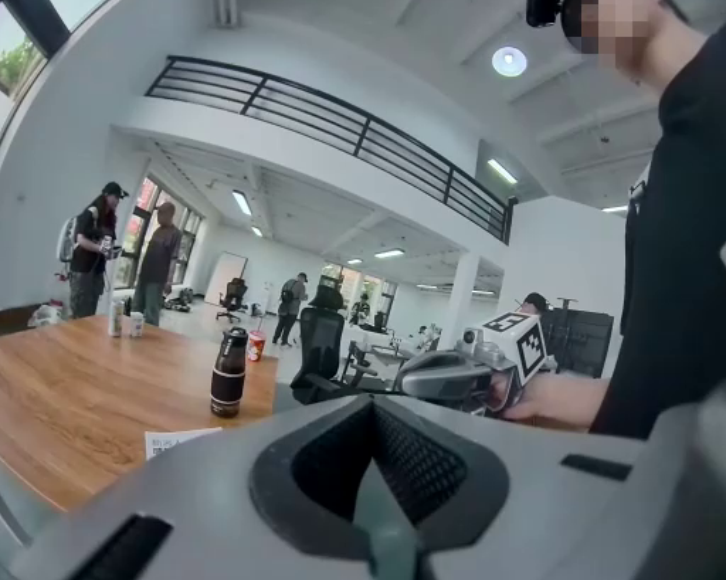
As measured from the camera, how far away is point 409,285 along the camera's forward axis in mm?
5847

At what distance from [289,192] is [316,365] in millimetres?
3021

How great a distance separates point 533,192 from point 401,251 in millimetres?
4097

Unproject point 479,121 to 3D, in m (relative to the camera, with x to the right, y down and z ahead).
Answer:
(2.236, -3.269, 3.161)

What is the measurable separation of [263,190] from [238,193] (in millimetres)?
429

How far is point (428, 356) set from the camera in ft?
0.889

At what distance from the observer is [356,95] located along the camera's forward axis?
8.437 feet

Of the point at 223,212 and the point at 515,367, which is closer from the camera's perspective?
the point at 515,367

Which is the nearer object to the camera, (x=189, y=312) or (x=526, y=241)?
(x=526, y=241)

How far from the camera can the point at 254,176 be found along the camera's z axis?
271.1 centimetres

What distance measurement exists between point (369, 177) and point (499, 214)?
110.93 inches

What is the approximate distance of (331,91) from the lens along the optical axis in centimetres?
244.5

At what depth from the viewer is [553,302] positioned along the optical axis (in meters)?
2.478

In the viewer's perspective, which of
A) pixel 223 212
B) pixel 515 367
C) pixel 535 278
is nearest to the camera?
pixel 515 367

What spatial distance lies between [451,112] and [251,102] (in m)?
3.387

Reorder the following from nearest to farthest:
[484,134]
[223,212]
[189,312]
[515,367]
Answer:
[515,367], [484,134], [189,312], [223,212]

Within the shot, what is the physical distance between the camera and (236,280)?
191.59 inches

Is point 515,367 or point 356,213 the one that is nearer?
point 515,367

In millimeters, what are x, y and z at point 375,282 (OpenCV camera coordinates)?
(330, -193, 5811)

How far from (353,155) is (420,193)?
40.41 inches

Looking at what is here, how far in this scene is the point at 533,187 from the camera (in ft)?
13.918

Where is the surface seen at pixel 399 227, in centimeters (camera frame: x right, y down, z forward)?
(64.9, -112.7, 372.8)

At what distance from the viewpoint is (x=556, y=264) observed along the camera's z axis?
2.564m
